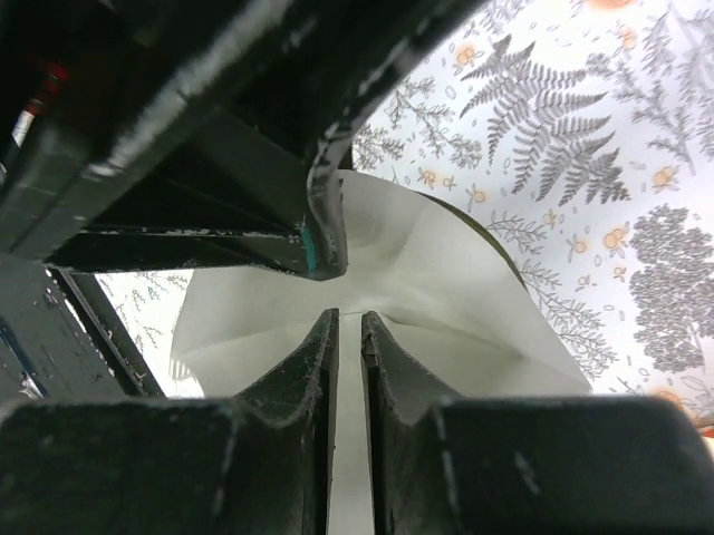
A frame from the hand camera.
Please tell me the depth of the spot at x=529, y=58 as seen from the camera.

13.0 inches

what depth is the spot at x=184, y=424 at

1.3 inches

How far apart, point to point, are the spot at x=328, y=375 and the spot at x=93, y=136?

2.8 inches

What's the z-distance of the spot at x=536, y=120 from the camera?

13.1 inches

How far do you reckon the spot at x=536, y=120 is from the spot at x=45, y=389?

17.8 inches

